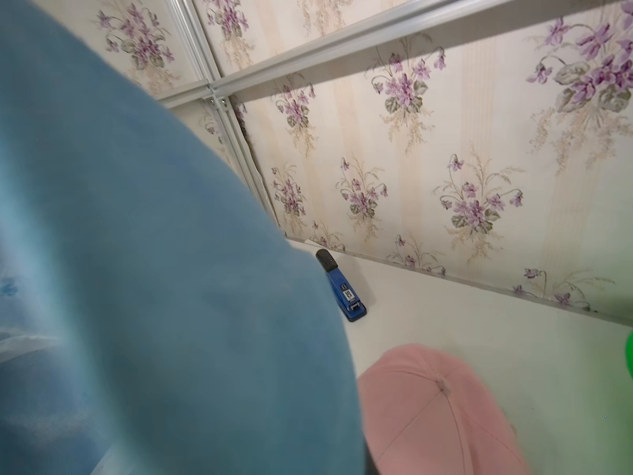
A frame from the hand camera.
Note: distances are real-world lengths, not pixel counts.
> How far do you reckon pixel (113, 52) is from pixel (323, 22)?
approx. 39.4 cm
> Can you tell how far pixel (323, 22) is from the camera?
approx. 42.5 cm
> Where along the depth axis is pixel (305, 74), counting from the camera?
approx. 49.7 cm
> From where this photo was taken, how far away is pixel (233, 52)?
approx. 56.7 cm
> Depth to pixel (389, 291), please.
approx. 49.8 cm
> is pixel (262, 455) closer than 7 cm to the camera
yep
